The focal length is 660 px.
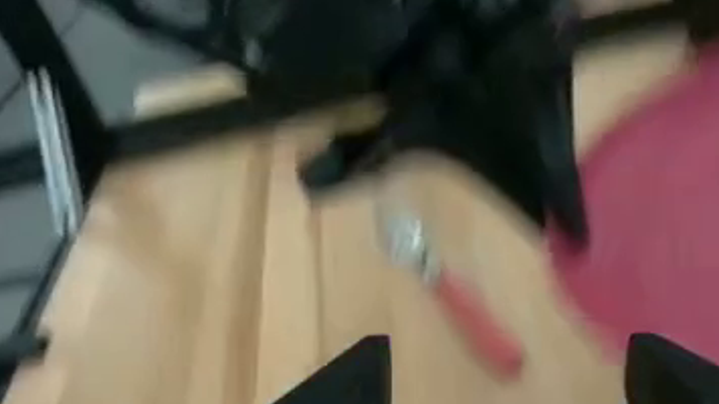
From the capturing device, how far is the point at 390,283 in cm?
46.1

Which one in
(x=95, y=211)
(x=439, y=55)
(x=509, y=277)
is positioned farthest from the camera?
(x=95, y=211)

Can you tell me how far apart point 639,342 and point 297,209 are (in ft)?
1.580

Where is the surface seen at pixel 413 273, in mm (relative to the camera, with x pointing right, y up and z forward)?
(40, -51, 463)

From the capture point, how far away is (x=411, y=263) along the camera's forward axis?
0.473 metres

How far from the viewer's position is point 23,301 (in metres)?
0.564

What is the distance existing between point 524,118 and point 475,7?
43 millimetres

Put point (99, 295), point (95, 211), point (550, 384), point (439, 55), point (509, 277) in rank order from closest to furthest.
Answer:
point (439, 55), point (550, 384), point (509, 277), point (99, 295), point (95, 211)

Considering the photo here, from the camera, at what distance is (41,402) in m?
0.455

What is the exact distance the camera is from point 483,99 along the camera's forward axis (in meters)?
0.246

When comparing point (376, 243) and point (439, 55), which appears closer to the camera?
point (439, 55)

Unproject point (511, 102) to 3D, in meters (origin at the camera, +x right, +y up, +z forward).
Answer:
(0.057, 0.037, 0.238)

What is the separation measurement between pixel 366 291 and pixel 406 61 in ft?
0.783

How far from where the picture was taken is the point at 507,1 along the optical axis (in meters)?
0.232

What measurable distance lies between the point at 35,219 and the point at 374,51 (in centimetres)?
54.2

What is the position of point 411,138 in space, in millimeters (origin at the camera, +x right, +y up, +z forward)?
(21, 25, 259)

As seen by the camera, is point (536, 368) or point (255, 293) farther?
point (255, 293)

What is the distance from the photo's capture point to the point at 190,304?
50.0 cm

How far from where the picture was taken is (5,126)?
10.403 ft

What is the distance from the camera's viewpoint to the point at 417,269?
466 mm

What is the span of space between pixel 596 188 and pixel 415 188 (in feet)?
0.977

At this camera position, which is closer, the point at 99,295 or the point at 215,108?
the point at 99,295

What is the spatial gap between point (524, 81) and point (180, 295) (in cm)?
35.9
